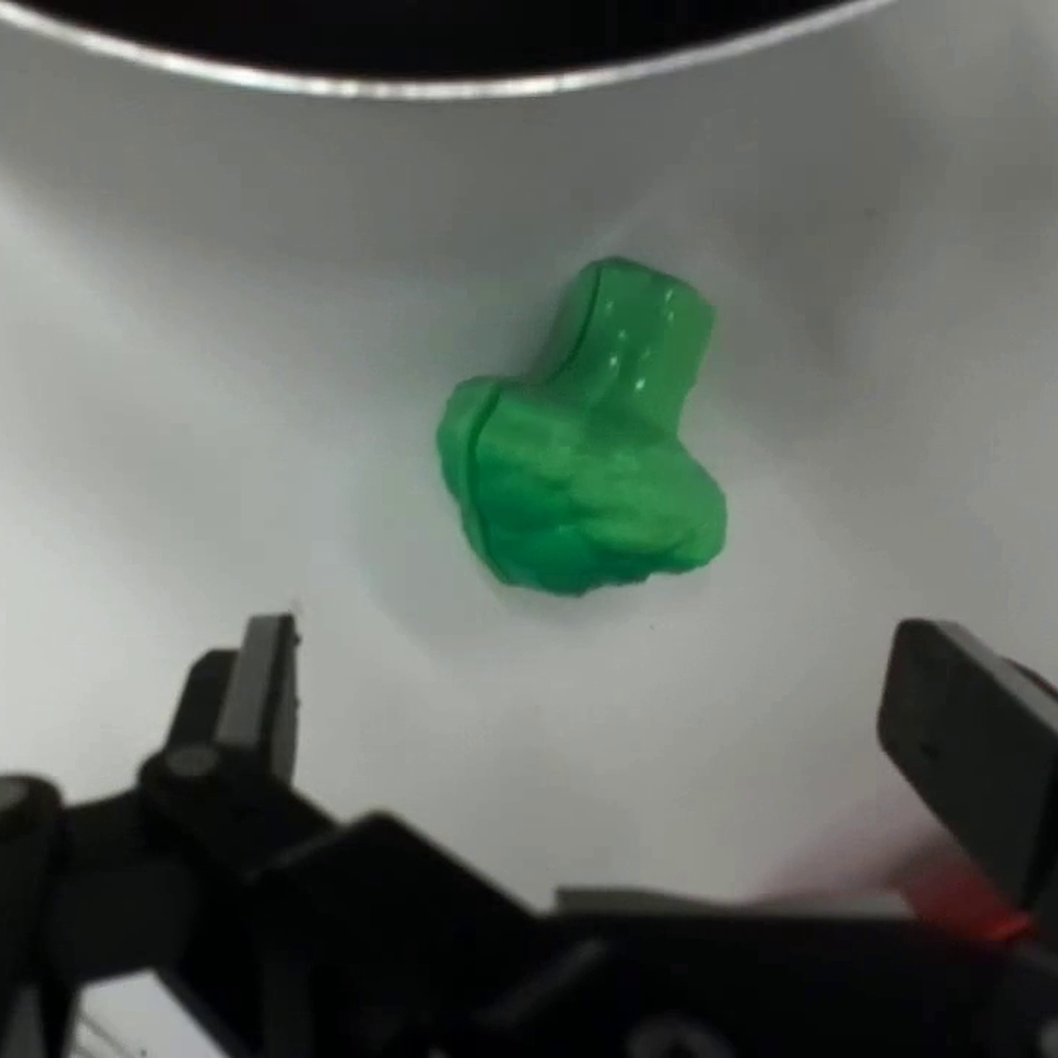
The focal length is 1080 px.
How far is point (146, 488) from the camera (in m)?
0.238
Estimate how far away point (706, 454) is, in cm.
22.8
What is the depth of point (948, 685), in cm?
14.3
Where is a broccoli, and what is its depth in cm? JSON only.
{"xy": [572, 456], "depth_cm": 18.1}
